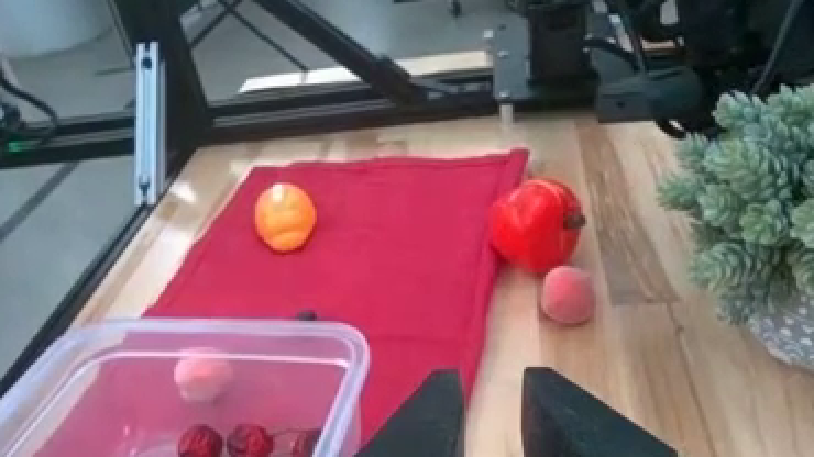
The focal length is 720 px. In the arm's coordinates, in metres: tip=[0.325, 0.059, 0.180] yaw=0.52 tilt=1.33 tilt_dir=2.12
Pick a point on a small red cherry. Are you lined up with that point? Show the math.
Small red cherry: pixel (249, 442)
Where the gripper would land, going straight down: below the picture
Offset right in the picture ≈ -0.119 m
Offset up in the picture ≈ 0.165 m
Picture right, in the arm's axes = (cos(yaw), sin(yaw)) = (cos(0.52), sin(0.52)) = (0.868, 0.497)
Picture up, in the arm's axes = (-sin(yaw), cos(yaw)) = (-0.497, 0.868)
Move = offset right · picture right + offset up · picture up = -0.119 · (0.868, 0.497) + 0.165 · (-0.497, 0.868) = (-0.185, 0.084) m
Target = tip + move = (0.325, 0.059) + (-0.185, 0.084) = (0.140, 0.143) m
Distance to move = √((-0.185)² + 0.084²) = 0.203 m
Lined up (within 0.02 m)? 0.203 ≥ 0.02, so no
